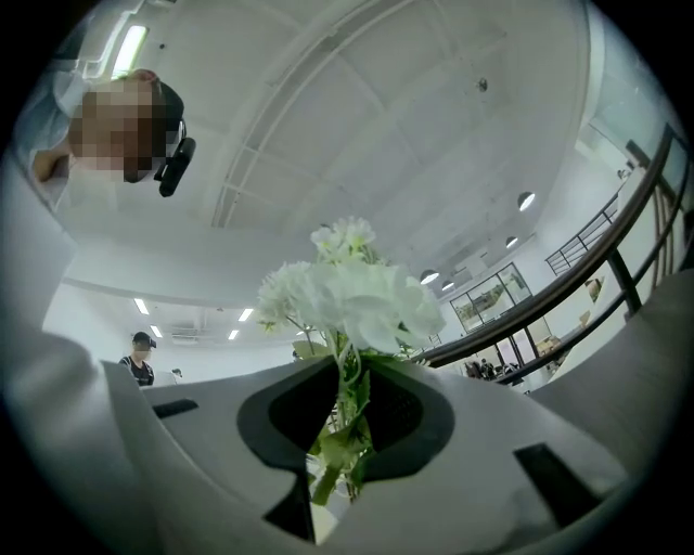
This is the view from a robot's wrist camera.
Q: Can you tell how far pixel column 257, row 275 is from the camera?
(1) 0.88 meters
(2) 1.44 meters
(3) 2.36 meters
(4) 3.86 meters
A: 3
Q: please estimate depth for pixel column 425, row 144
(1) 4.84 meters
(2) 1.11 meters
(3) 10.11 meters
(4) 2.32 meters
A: 4
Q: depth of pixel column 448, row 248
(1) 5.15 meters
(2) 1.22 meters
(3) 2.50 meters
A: 1
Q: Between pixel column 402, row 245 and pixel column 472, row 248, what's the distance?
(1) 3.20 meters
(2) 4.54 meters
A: 1
